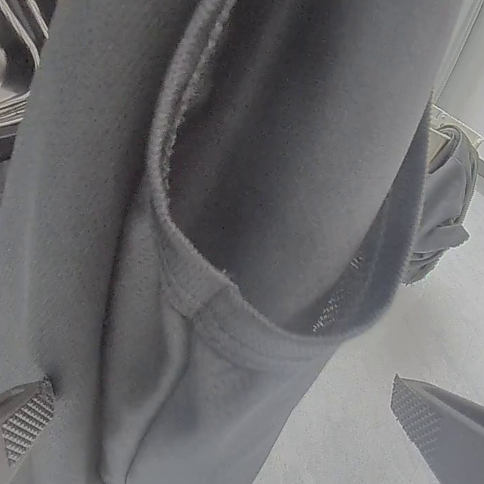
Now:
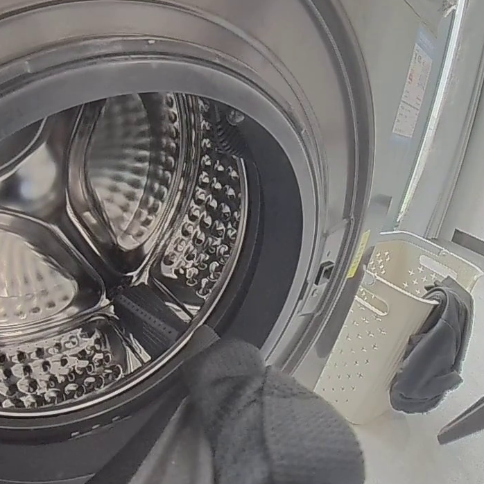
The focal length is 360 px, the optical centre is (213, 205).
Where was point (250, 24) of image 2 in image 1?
out of view
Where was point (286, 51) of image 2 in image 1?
out of view
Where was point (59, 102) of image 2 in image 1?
moved
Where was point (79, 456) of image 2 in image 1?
out of view
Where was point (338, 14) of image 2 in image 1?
out of view
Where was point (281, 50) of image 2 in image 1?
out of view
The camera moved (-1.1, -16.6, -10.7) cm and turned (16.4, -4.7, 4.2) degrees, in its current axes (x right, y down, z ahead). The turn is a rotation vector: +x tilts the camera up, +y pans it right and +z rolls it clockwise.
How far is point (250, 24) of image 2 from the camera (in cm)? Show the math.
Match in image 1: out of view, so can't triangulate
Depth ~ 17.3 cm
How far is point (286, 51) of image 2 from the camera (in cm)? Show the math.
Match in image 1: out of view, so can't triangulate
Depth ~ 19.5 cm
